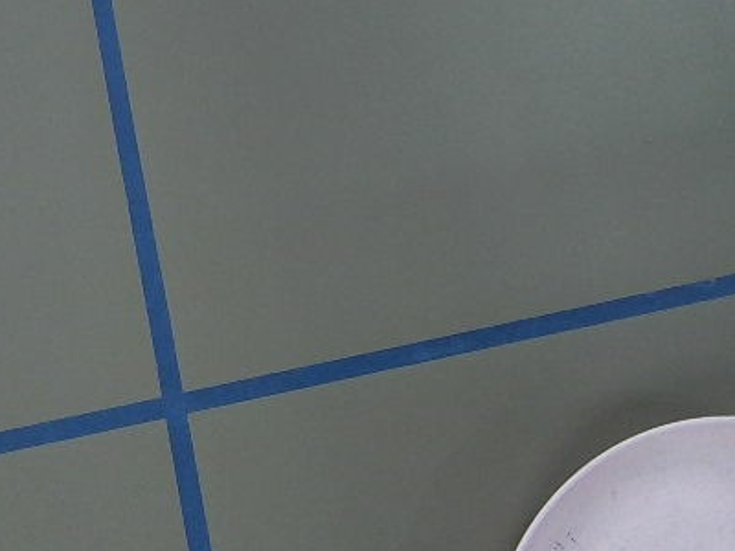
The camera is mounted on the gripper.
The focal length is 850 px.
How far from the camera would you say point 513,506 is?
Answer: Around 0.404 metres.
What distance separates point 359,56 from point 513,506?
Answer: They're about 0.236 metres apart.
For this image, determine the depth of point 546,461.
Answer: Looks like 0.409 metres.
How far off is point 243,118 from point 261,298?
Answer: roughly 0.093 metres
